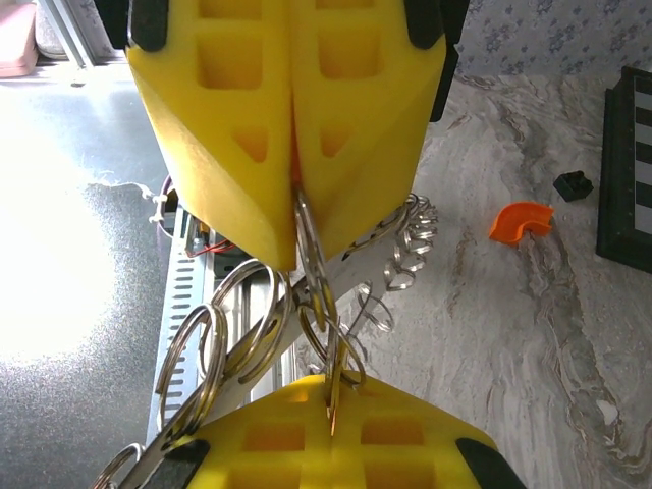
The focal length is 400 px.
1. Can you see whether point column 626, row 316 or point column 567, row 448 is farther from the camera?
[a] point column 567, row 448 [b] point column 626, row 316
b
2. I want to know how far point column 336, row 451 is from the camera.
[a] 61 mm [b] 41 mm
a
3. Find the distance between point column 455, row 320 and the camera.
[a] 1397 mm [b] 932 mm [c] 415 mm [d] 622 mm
c
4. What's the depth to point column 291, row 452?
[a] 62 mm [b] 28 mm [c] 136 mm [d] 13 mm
a
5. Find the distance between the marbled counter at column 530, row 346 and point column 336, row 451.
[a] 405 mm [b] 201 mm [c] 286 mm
a
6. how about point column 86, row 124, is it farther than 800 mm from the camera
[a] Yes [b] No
b
